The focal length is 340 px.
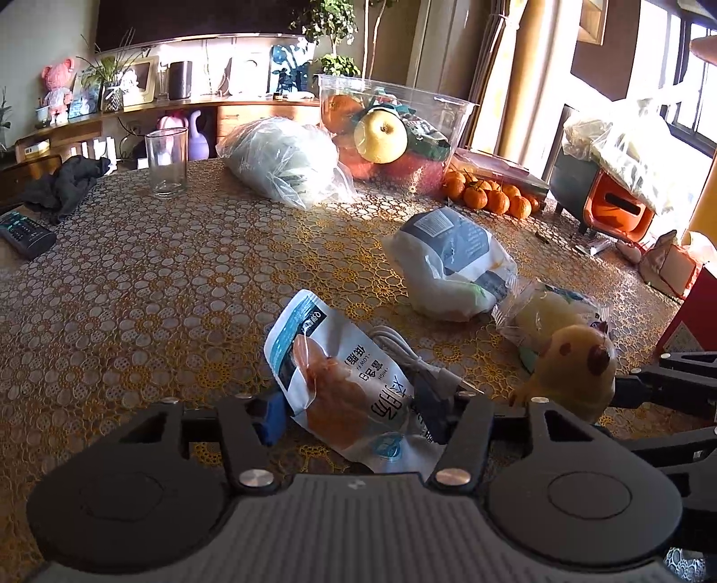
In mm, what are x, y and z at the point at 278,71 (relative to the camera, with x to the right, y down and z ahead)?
(-407, -1203, 1449)

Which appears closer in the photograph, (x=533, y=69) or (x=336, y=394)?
(x=336, y=394)

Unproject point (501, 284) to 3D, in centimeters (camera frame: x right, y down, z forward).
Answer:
(12.3, -1.2, 26.3)

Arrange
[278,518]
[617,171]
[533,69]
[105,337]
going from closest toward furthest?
[278,518], [105,337], [617,171], [533,69]

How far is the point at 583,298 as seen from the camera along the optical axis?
0.672 ft

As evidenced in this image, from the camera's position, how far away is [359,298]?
0.825 ft

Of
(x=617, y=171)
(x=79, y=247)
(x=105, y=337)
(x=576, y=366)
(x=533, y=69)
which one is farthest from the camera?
(x=533, y=69)

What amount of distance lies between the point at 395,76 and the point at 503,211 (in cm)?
143.5

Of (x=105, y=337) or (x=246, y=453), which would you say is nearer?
(x=246, y=453)

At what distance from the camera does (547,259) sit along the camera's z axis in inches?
14.45

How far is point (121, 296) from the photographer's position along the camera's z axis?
21.0cm

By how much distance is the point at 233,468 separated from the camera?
61mm

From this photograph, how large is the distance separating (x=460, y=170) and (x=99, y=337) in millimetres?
529

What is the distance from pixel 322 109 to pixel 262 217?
212 mm

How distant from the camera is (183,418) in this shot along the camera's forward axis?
8.2 centimetres

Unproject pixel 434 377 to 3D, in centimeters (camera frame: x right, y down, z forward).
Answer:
(4.5, 4.4, 18.2)

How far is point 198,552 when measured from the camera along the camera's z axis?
3.7cm

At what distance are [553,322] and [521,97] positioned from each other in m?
1.548

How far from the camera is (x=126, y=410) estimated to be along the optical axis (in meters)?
0.143

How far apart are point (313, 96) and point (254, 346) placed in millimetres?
1661

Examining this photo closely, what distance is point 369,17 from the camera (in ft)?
3.992

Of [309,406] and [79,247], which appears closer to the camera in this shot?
[309,406]

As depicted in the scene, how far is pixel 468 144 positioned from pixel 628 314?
1312mm
